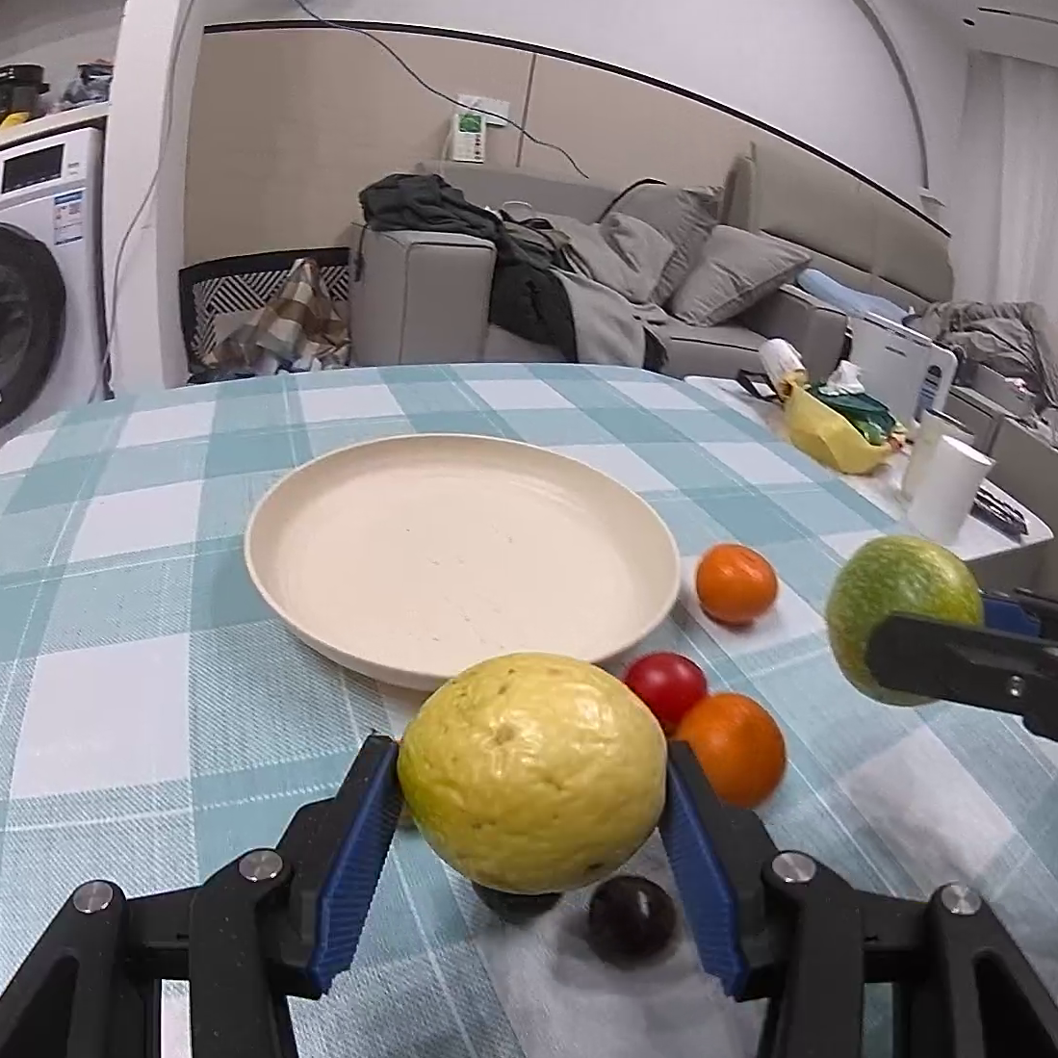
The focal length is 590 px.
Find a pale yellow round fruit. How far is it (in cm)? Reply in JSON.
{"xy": [529, 764], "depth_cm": 9.0}
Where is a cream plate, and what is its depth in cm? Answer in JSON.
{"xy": [417, 560], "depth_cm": 27.6}
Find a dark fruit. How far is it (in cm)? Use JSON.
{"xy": [631, 916], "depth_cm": 13.6}
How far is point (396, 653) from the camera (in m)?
0.227
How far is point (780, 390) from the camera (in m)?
0.886
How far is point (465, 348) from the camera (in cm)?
115.4
